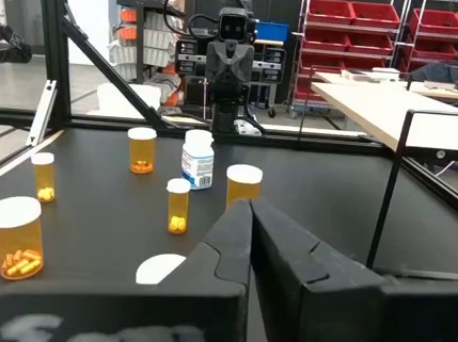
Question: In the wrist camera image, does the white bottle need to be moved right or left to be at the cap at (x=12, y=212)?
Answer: left

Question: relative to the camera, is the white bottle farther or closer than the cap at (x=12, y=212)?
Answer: farther

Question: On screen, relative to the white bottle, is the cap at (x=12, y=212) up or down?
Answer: down

